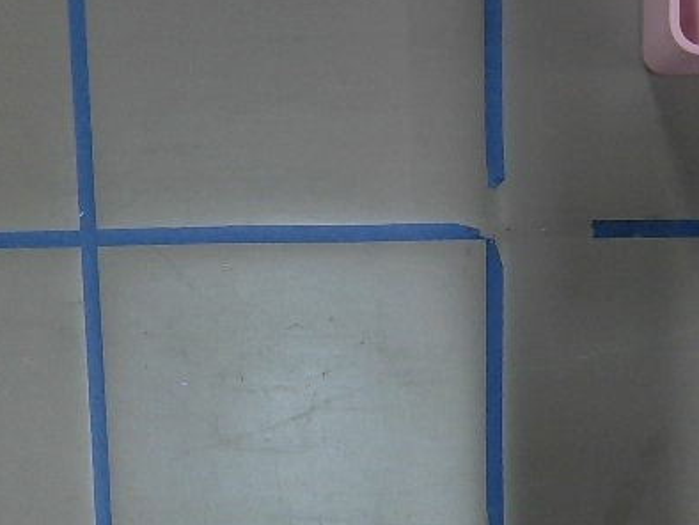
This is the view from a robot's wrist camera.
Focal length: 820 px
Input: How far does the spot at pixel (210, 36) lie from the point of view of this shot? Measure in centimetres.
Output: 48.8 centimetres
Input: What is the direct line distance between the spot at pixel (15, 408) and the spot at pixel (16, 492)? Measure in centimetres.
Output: 5.3 centimetres
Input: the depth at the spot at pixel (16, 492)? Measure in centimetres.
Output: 52.1 centimetres
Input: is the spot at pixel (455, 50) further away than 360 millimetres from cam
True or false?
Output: true
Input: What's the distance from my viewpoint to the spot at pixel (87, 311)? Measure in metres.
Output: 0.508 metres
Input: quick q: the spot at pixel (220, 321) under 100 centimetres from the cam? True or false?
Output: true
